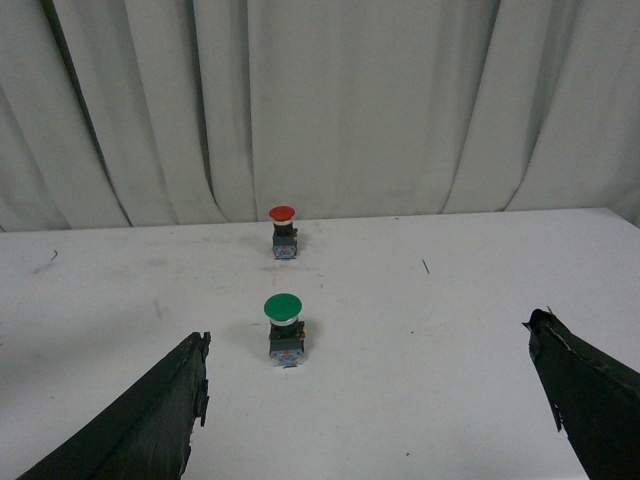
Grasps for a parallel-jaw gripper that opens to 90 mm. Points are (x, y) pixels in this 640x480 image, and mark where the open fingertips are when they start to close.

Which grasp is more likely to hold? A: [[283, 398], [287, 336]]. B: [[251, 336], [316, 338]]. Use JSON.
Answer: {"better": "B", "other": "finger_hits_object"}

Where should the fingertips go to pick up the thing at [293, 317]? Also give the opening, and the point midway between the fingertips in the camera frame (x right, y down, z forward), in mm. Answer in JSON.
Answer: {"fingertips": [[257, 327], [312, 327]], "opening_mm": 57, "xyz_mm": [-37, 85, 411]}

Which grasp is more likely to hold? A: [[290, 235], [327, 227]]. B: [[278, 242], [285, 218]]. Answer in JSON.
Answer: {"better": "B", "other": "finger_hits_object"}

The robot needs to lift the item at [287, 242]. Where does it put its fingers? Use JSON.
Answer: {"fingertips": [[264, 231], [302, 228]]}

